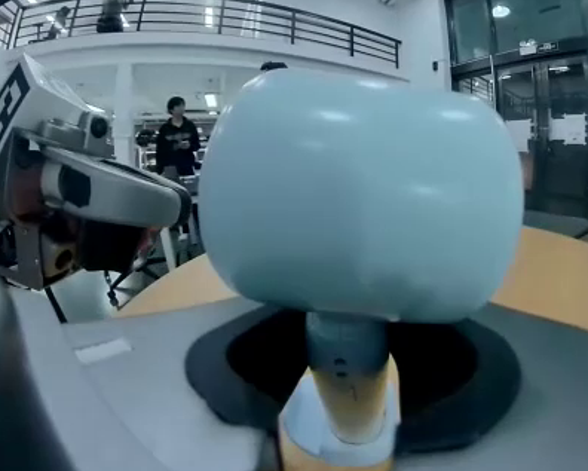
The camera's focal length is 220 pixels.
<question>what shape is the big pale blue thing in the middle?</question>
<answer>It's a wide, puffy block shape with rounded corners.</answer>
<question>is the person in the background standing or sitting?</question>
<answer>The person in dark clothes by the left side is standing.</answer>
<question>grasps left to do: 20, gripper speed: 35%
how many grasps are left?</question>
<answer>20 grasps</answer>
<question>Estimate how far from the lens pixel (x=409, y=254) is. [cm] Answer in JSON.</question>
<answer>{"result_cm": 4.5}</answer>
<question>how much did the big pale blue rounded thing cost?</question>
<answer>Can't tell from the photo.</answer>
